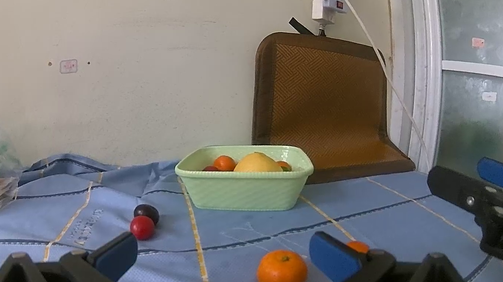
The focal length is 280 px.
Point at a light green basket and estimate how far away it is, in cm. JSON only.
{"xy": [244, 192], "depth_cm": 32.1}
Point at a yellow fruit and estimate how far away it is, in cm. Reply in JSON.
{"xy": [257, 163], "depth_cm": 32.9}
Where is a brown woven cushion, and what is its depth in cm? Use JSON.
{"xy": [324, 106], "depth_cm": 54.3}
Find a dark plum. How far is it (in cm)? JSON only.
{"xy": [147, 212], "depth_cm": 28.6}
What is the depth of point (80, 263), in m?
0.081
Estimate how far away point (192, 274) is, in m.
0.214
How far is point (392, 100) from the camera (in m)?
0.619
